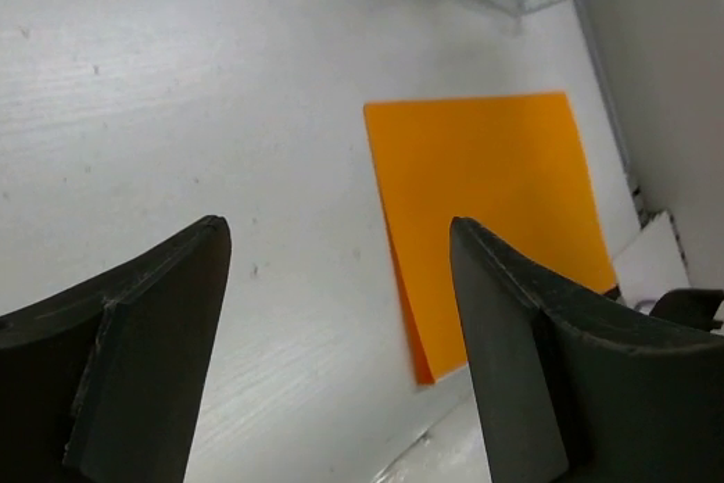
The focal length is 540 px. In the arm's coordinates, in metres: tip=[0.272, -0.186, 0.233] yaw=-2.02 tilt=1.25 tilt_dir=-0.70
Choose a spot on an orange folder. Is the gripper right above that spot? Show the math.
Orange folder: at (498, 160)
Where the gripper would land: (122, 279)
Offset right in the picture ≈ 0.356 m
Offset up in the picture ≈ 0.137 m
Picture right, in the arm's axes = (cos(yaw), sin(yaw)) = (cos(-2.02), sin(-2.02)) = (-0.434, -0.901)
Picture up, in the arm's axes = (-sin(yaw), cos(yaw)) = (0.901, -0.434)
Move = offset right * picture right + offset up * picture up = 0.356 * (-0.434, -0.901) + 0.137 * (0.901, -0.434) = (-0.031, -0.380) m
Target = tip + move = (0.272, -0.186) + (-0.031, -0.380) = (0.241, -0.566) m
Distance to move = sqrt((-0.031)^2 + (-0.380)^2) = 0.381 m
Lined up (within 0.02 m)? 0.381 >= 0.02, so no
